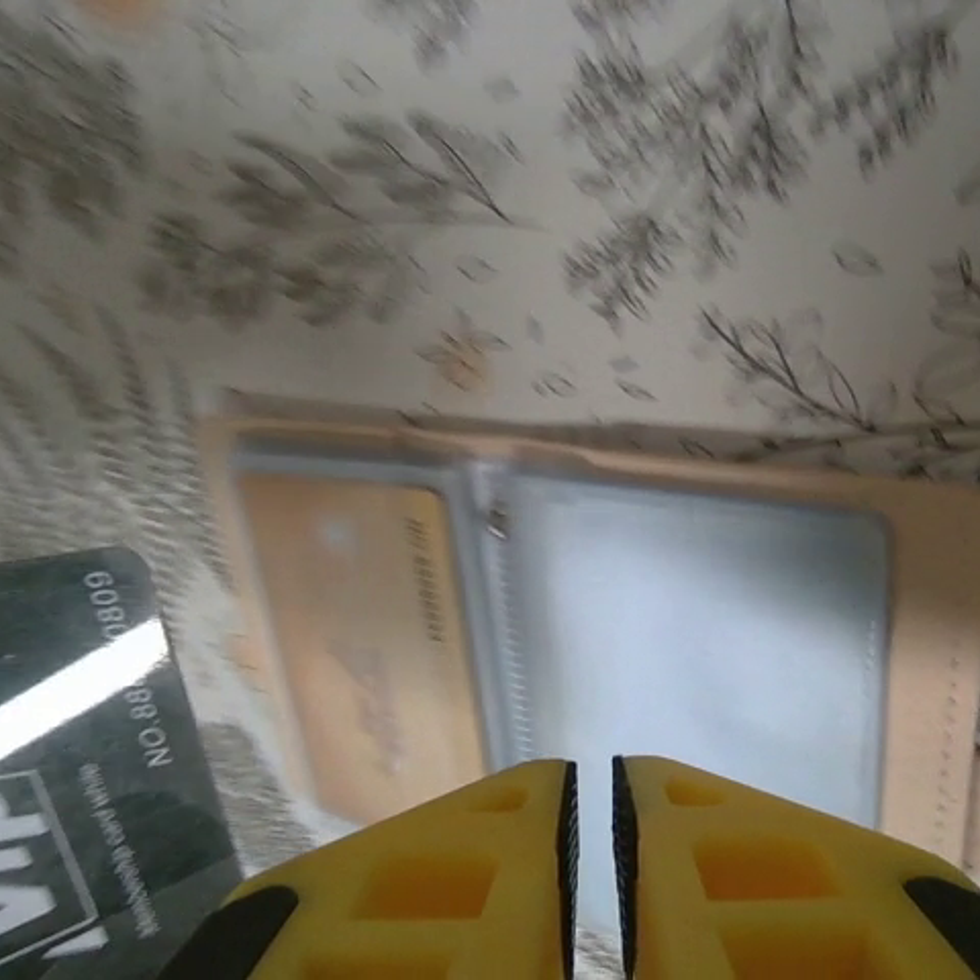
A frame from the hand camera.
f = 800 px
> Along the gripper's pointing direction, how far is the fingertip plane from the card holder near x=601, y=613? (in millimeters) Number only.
44
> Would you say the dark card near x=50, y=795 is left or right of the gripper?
left
